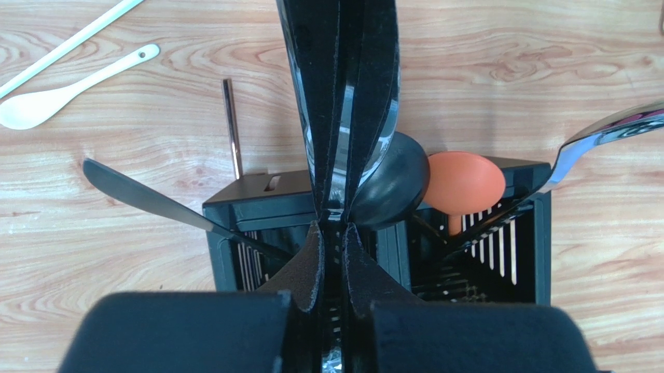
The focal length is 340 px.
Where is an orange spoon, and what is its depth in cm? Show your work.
Position in the image: (467, 184)
Edges: (430, 205), (487, 159)
Size in the image = √((487 - 430)² + (205 - 159)²) = 73 px
True size ≈ 3.4 cm
Depth = focal length × true size / size in the image = 340 × 3.4 / 73 = 15.8 cm
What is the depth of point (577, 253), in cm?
34.4
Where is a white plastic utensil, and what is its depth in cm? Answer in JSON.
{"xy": [26, 110], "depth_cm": 26.5}
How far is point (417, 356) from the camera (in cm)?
3.0
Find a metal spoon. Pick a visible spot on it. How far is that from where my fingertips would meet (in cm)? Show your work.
Where the fingertips would meet: at (335, 232), depth ≈ 14.9 cm
Metal spoon: at (390, 195), depth ≈ 14.5 cm
Forward = object depth - fingertip depth = 14.5 - 14.9 = -0.4 cm
Right of the fingertips ≈ 2.4 cm
Down from the fingertips ≈ -1.7 cm
Distance = √(forward² + right² + down²) = √((-0.4)² + 2.4² + (-1.7)²) = 3.0 cm
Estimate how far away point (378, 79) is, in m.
0.104
